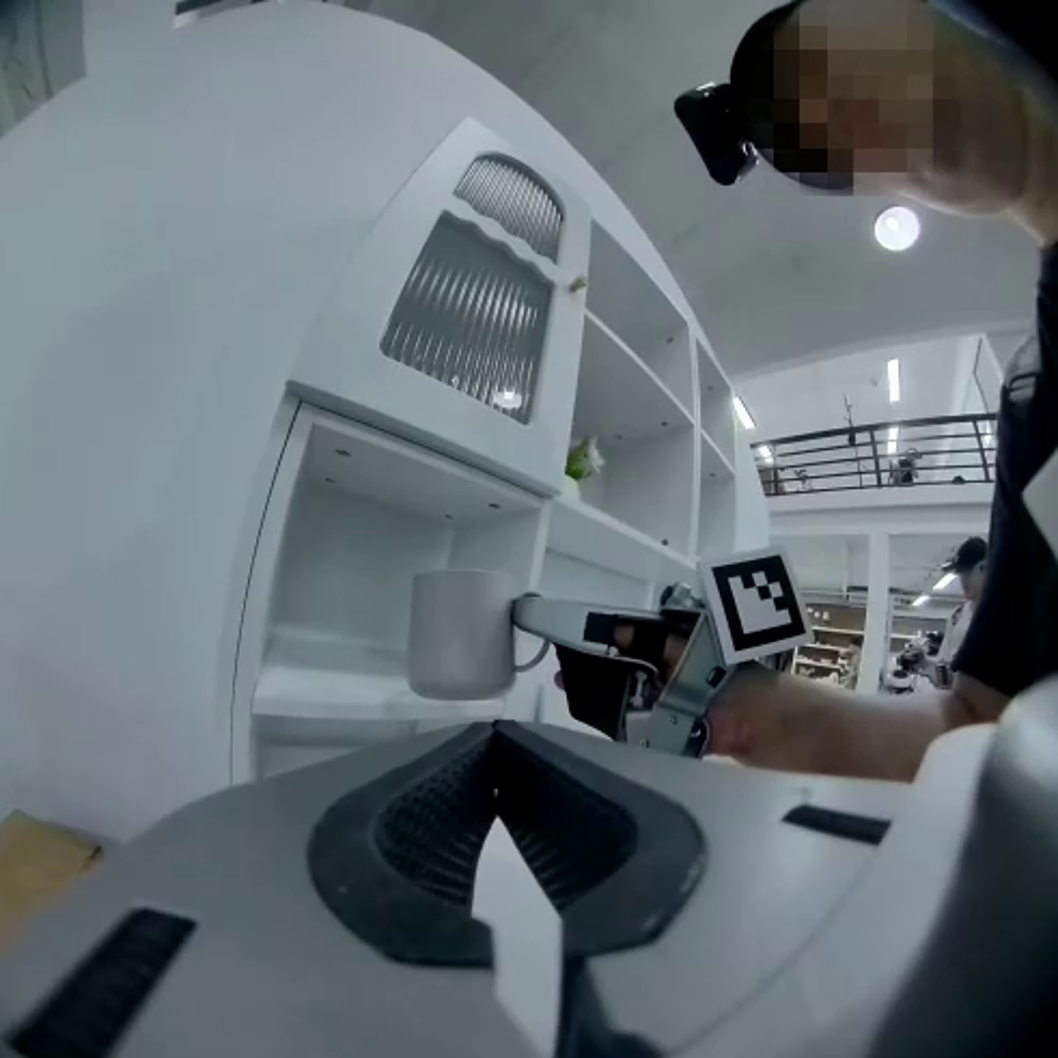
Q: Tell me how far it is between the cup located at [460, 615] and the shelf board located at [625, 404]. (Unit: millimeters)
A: about 615 millimeters
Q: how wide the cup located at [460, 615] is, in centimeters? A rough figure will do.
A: about 8 centimeters
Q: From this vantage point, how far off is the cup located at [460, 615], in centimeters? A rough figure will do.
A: about 24 centimeters
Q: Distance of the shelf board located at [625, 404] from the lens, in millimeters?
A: about 619 millimeters
